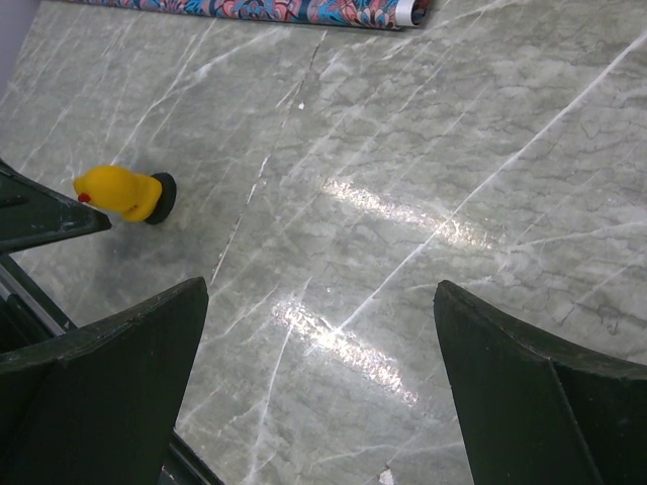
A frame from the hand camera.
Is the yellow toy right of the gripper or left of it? left
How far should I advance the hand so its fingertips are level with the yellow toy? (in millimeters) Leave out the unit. 151
